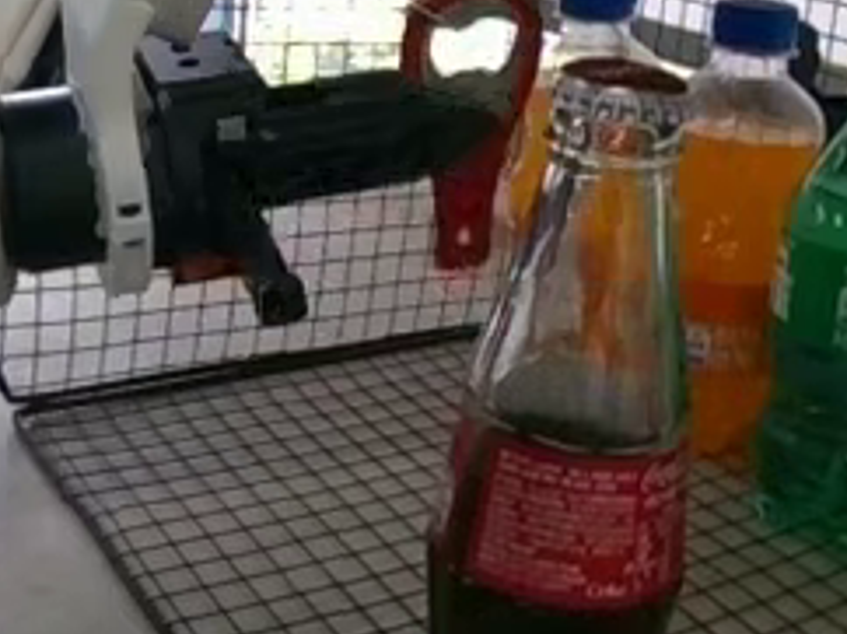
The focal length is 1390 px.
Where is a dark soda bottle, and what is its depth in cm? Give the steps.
Position in the image: (558, 537)
Edge pixels: (452, 461), (681, 490)
Span in the image = √((681 − 452)² + (490 − 461)²) = 231 px
Actual span ≈ 4.9 cm
Distance from the camera = focal length × actual span ÷ span in the image = 1390 × 4.9 ÷ 231 = 29.5 cm
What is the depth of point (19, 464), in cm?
46.6
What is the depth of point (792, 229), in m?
0.430
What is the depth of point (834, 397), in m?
0.433
